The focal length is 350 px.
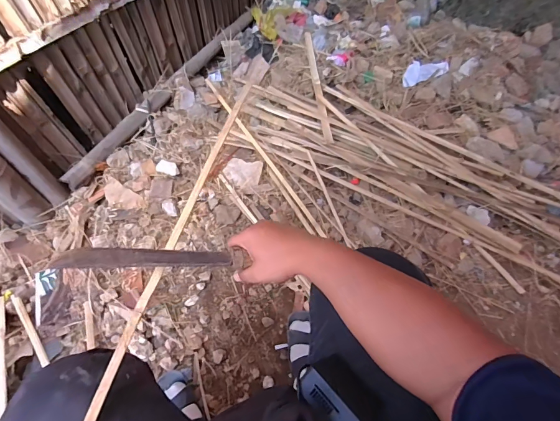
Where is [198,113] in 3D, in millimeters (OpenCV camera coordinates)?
(-264, -313, 1127)

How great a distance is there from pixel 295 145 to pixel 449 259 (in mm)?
534

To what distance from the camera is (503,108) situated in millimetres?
1156

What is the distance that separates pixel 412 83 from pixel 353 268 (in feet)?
3.373

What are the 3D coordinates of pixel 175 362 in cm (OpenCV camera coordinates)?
(-23.7, 34.4, 78.9)

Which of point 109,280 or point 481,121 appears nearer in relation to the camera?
point 109,280

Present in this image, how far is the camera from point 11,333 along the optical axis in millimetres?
759

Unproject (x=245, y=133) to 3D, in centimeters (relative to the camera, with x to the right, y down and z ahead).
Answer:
(-10.7, -23.8, 107.7)

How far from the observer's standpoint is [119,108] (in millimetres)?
1022

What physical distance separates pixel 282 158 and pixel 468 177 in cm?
54.2

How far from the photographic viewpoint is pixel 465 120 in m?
1.138

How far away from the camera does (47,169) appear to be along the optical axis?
867mm

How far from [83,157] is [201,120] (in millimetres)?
366

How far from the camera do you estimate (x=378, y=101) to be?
1.159m

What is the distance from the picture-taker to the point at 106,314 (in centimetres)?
82.0

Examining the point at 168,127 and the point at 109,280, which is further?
the point at 168,127

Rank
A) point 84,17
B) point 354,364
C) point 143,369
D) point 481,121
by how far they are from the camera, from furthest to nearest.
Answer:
point 481,121, point 84,17, point 143,369, point 354,364

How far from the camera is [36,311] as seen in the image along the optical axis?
786mm

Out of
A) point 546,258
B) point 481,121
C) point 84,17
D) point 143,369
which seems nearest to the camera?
point 143,369

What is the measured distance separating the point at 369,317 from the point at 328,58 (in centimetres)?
106.1

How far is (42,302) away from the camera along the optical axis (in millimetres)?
798

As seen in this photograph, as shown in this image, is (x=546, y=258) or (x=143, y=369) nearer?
(x=143, y=369)

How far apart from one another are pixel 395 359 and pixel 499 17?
152.9 centimetres
